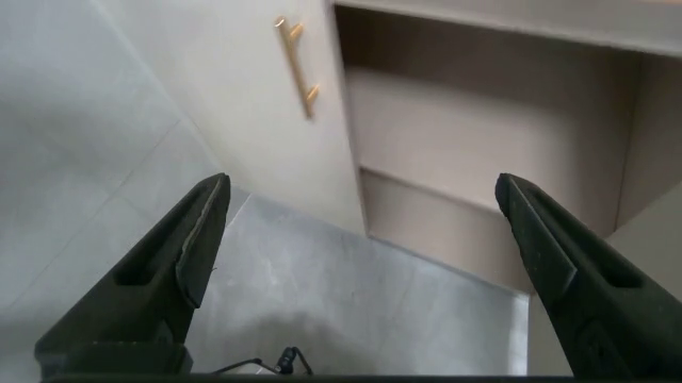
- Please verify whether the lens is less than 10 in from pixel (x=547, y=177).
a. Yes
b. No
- b. No
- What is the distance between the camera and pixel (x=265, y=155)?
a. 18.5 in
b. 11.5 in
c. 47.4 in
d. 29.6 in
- d. 29.6 in
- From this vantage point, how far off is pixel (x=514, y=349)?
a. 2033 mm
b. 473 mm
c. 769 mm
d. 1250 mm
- c. 769 mm
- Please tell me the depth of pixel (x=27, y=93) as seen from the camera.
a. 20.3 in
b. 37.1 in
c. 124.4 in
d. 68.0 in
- a. 20.3 in
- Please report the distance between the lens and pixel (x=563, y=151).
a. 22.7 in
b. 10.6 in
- a. 22.7 in
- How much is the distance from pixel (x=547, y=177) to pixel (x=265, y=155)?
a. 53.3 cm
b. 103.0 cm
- a. 53.3 cm
